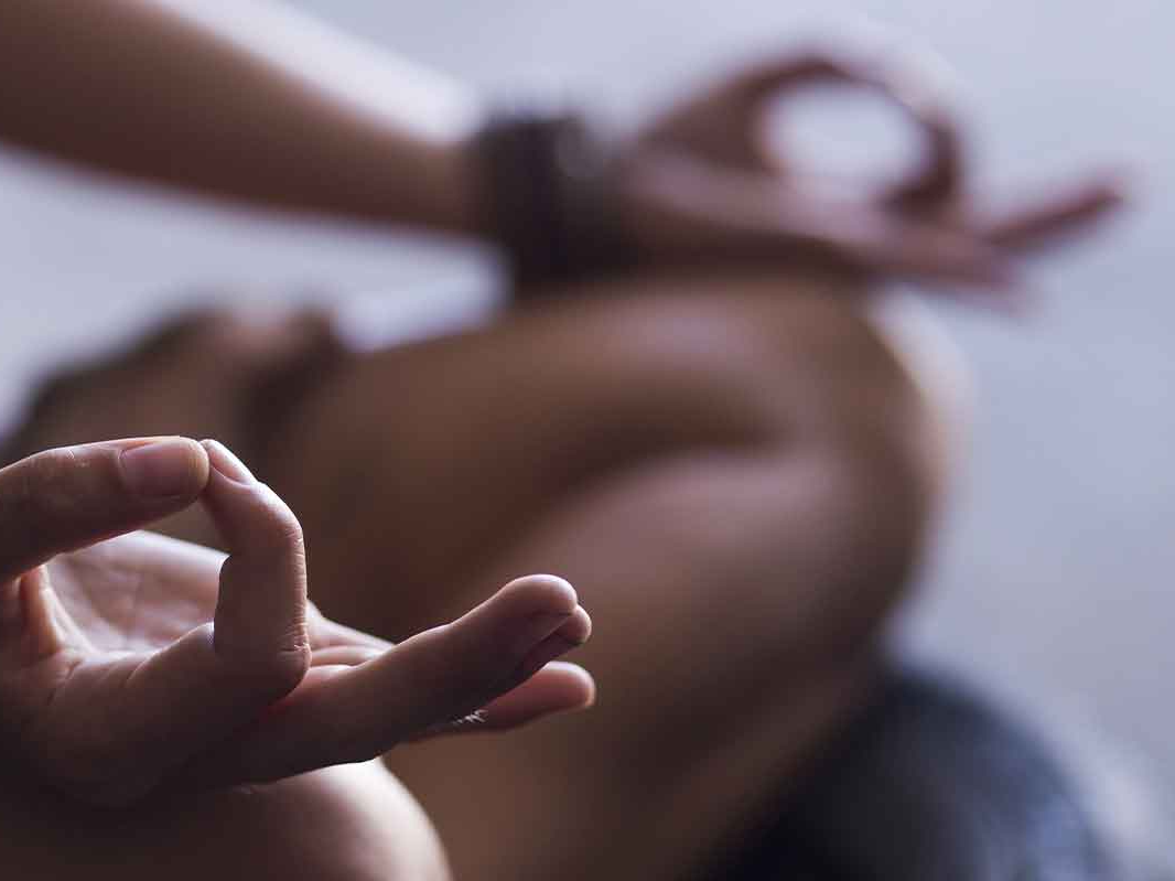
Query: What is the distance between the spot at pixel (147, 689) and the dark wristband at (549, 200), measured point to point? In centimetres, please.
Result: They're about 49 cm apart.
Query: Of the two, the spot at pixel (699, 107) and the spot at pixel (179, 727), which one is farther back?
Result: That would be the spot at pixel (699, 107).
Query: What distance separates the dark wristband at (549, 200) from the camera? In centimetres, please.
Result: Around 85 cm.
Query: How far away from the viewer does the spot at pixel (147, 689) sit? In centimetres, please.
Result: 39 cm.
